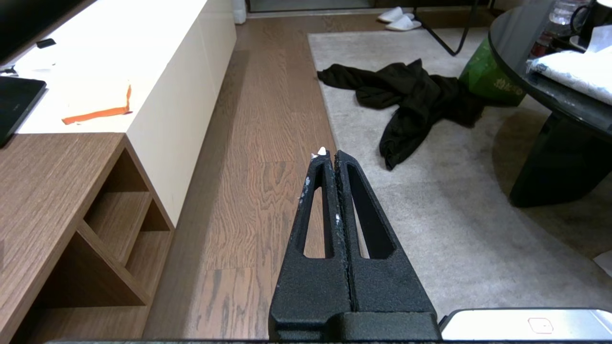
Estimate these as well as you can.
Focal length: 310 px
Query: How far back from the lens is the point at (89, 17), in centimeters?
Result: 83.1 centimeters
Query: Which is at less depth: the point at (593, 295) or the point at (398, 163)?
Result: The point at (593, 295)
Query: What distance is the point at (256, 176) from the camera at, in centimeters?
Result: 101.0 centimeters
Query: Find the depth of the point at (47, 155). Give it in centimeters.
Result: 47.3 centimeters
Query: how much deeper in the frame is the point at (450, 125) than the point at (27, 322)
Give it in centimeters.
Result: 62.6 centimeters
